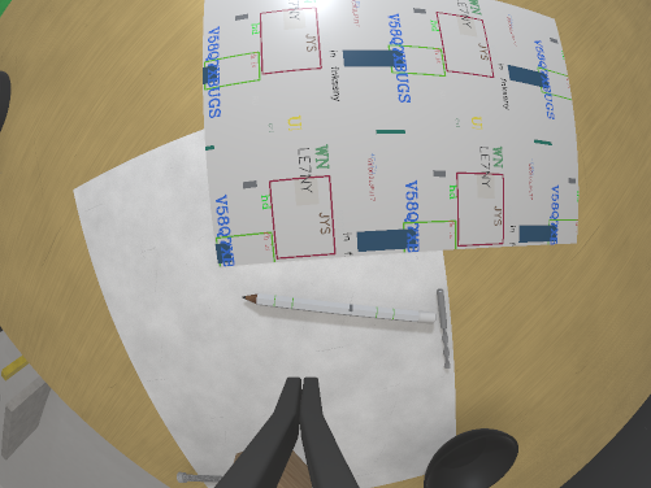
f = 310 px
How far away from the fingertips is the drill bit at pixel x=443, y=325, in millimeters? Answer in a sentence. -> The drill bit at pixel x=443, y=325 lies roughly 150 millimeters from the fingertips.
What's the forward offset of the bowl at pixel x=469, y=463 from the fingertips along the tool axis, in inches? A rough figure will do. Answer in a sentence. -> Along the tool axis, the bowl at pixel x=469, y=463 sits beyond the tool tip by 5 inches.
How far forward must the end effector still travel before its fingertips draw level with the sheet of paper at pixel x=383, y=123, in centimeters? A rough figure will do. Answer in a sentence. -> Along the tool axis, the sheet of paper at pixel x=383, y=123 sits beyond the tool tip by 11 centimeters.
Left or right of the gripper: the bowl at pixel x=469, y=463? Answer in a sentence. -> Measured against the claw, the bowl at pixel x=469, y=463 lies right.
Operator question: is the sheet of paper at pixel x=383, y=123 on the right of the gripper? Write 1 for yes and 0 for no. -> 1
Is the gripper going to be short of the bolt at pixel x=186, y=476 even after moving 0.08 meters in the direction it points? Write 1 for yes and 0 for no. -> 1
